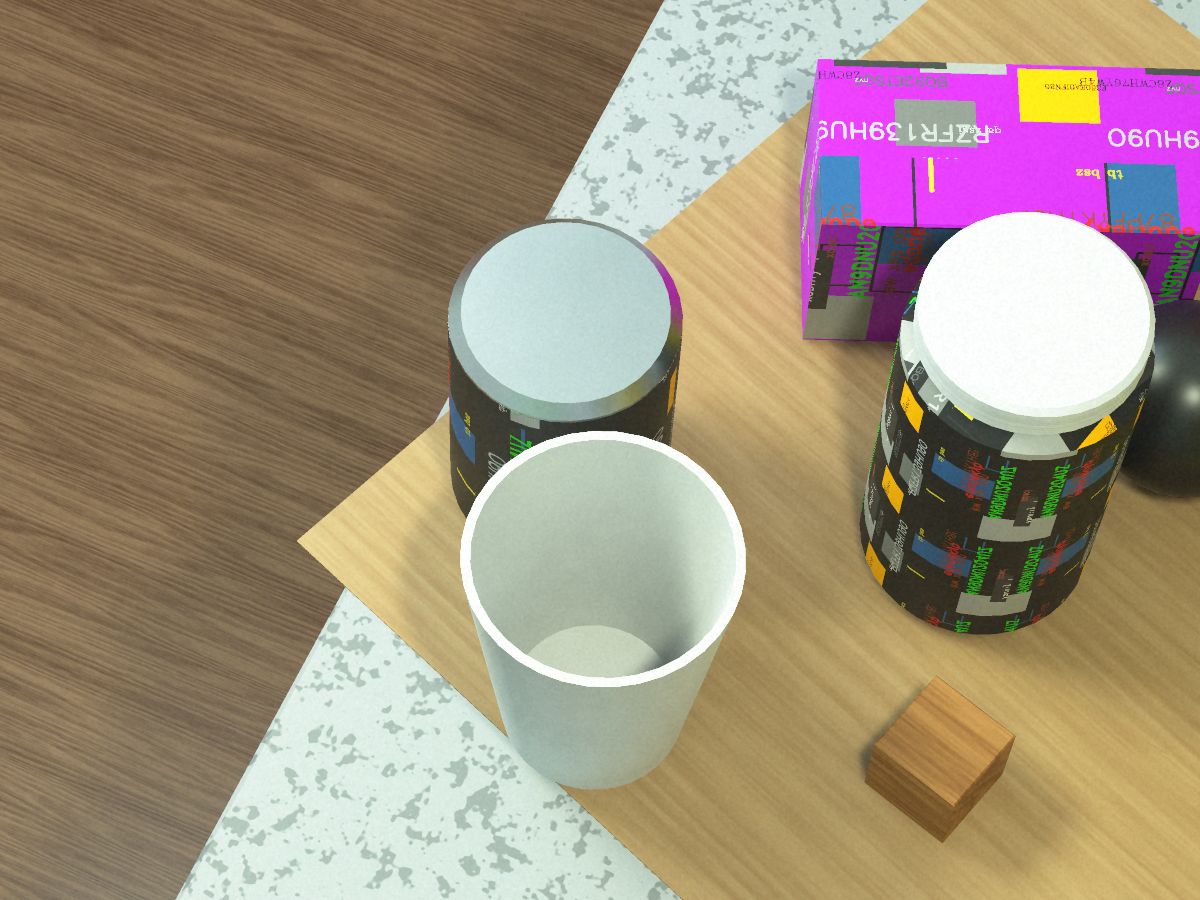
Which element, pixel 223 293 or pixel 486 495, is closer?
pixel 486 495

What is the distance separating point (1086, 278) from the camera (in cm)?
101.6

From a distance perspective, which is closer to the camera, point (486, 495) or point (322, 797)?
point (486, 495)

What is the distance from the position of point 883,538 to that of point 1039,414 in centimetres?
12.3

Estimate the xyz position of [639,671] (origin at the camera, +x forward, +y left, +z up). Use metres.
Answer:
(1.112, -0.013, -0.073)

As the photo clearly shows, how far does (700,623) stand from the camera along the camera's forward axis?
42.02 inches

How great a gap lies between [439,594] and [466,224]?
844mm

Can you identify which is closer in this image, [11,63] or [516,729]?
[516,729]

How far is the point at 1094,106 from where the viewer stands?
1.14 m

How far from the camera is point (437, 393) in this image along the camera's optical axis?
189.9 centimetres

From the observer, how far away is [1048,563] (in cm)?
108.1

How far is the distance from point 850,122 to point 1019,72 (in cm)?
6.2

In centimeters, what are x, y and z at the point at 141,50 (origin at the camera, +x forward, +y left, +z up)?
(200.4, 27.3, 23.8)

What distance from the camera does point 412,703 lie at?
3.640ft

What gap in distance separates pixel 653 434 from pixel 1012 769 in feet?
0.54

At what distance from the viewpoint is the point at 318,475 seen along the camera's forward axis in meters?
1.87

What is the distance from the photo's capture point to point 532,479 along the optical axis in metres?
1.04
